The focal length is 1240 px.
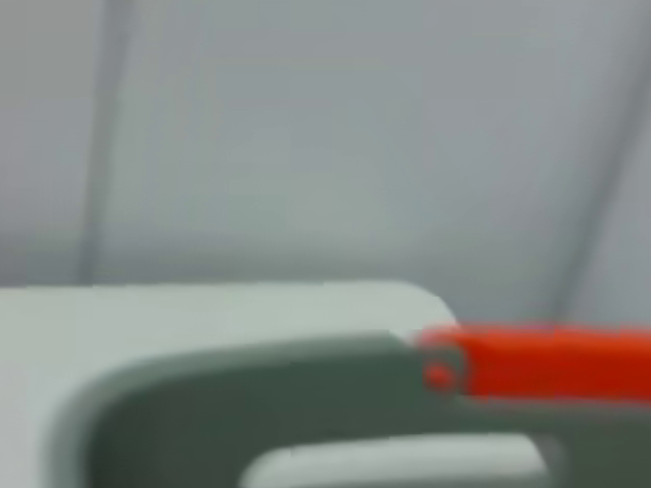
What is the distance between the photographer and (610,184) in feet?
2.663

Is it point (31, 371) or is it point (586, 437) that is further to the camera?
point (31, 371)

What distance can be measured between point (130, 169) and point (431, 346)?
363 mm

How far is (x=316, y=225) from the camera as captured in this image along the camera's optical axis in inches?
30.17

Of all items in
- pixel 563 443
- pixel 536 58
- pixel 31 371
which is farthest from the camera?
pixel 536 58

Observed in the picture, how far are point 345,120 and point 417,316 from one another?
128mm

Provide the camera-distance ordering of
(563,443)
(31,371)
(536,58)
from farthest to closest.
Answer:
(536,58)
(31,371)
(563,443)

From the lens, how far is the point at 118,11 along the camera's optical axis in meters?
0.657

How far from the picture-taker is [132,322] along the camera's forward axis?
69.2 centimetres

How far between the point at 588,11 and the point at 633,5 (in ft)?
0.091

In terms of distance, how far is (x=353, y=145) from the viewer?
74.0 centimetres

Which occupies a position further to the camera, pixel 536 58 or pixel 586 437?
pixel 536 58

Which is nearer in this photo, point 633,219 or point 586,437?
point 586,437

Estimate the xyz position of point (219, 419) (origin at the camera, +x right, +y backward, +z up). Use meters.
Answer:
(-0.031, -0.361, -0.051)

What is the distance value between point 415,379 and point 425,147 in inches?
15.07

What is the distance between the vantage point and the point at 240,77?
695 millimetres

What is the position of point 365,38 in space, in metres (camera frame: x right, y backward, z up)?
(0.022, -0.701, 0.113)

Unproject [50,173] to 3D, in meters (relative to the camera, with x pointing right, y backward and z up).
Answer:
(-0.154, -0.701, 0.039)

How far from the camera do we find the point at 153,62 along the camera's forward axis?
679 millimetres

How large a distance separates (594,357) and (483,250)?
0.409 metres

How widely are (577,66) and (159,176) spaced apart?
0.254m

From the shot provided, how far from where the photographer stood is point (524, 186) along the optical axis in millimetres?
790

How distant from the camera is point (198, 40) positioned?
67.7cm
